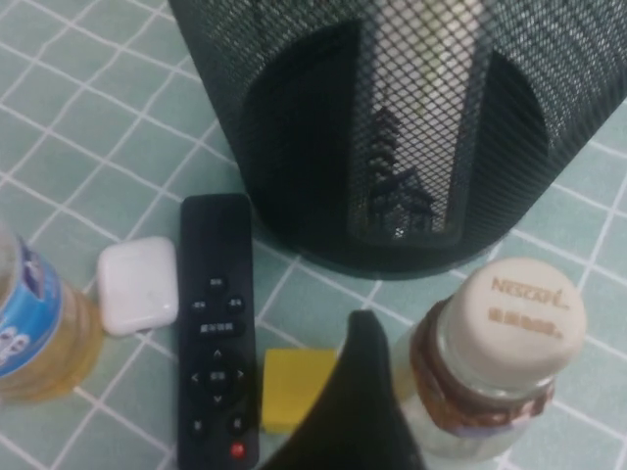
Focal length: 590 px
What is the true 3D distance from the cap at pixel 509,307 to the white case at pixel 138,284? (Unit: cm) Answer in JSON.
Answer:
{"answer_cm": 22.8}
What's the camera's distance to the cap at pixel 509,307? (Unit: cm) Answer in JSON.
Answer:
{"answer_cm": 15.6}
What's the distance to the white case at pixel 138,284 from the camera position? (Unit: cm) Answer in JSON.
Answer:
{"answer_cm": 33.0}
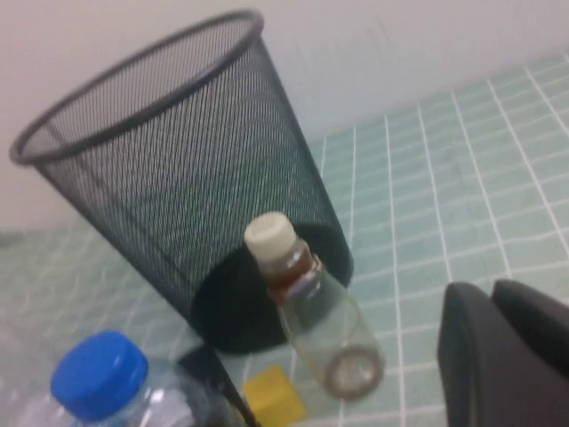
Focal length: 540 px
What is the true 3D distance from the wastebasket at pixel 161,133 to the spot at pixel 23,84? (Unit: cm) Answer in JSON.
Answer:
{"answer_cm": 52.5}
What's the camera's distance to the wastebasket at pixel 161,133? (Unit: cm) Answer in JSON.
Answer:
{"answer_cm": 38.3}
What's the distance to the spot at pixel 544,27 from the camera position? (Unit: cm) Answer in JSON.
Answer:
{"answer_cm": 68.1}
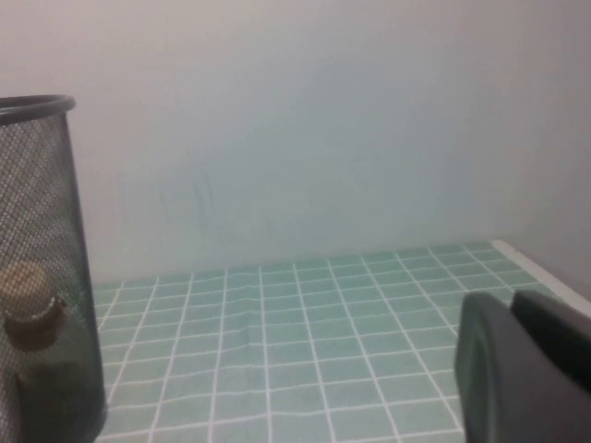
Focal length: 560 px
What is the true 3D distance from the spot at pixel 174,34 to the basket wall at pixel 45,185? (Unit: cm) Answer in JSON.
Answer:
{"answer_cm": 35.9}
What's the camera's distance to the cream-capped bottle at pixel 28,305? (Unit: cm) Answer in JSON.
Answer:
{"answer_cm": 39.2}
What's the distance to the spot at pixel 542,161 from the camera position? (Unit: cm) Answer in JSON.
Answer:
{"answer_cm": 74.7}
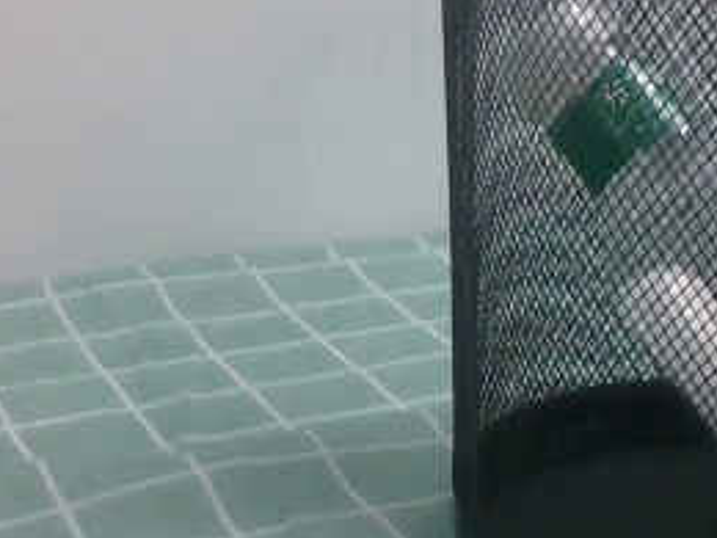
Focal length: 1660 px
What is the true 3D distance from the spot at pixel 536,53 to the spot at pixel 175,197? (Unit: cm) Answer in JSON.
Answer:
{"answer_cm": 34.7}
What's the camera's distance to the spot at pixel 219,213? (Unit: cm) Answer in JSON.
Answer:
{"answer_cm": 77.0}
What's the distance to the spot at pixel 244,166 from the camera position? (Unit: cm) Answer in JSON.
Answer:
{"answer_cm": 76.8}
